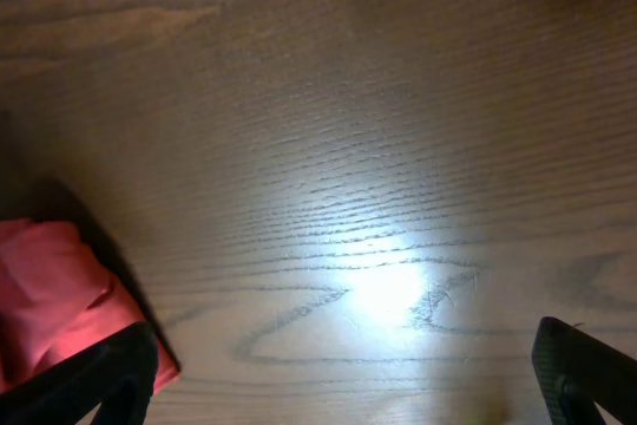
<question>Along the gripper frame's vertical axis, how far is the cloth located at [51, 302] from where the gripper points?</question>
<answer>87 millimeters down.</answer>
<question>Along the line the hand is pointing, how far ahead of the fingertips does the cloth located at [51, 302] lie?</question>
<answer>Around 128 millimeters.</answer>
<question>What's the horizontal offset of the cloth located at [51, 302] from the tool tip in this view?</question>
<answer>192 millimeters to the left.</answer>
